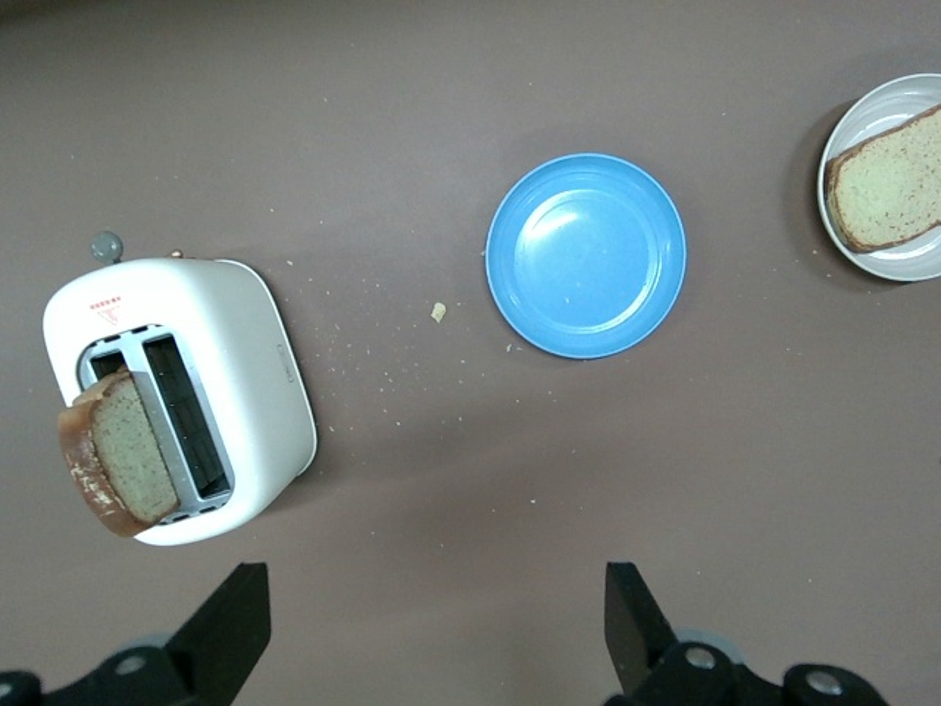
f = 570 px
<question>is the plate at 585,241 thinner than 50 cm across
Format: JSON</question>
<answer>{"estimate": true}</answer>
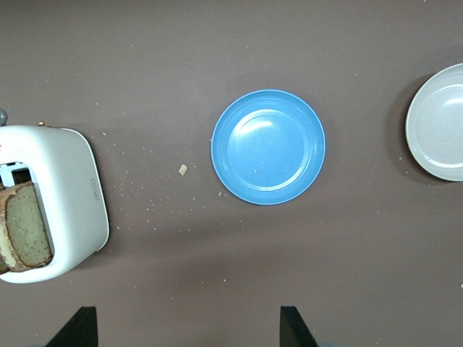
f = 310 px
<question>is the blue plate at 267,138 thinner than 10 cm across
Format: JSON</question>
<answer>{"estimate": false}</answer>
